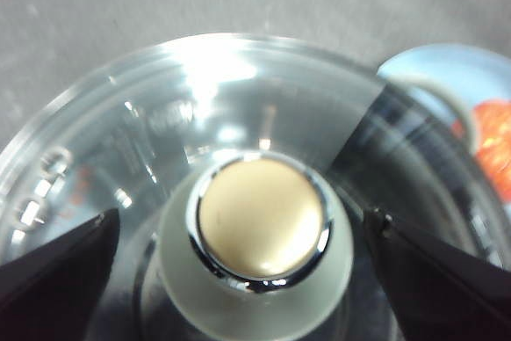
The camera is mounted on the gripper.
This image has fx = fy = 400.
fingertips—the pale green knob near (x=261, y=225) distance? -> The gap between the jaw tips and the pale green knob near (x=261, y=225) is about 0.4 inches.
